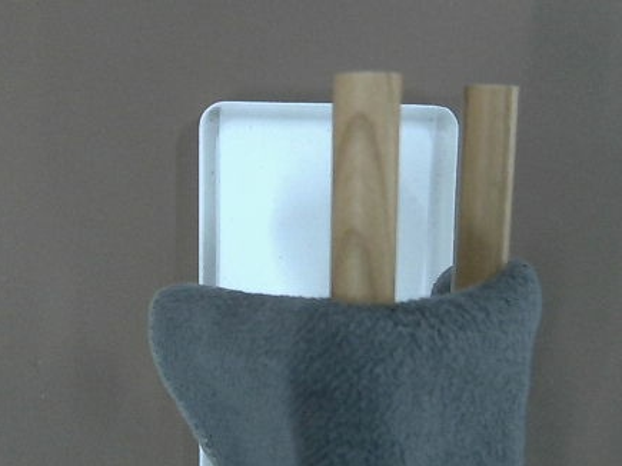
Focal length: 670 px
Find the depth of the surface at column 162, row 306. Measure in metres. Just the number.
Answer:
0.180
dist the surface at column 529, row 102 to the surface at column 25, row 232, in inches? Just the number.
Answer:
8.5
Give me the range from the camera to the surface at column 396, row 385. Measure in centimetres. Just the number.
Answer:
13.5
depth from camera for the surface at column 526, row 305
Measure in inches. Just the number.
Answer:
6.1
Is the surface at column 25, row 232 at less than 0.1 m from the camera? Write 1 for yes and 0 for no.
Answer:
0
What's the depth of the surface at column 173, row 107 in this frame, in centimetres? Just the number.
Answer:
26.1
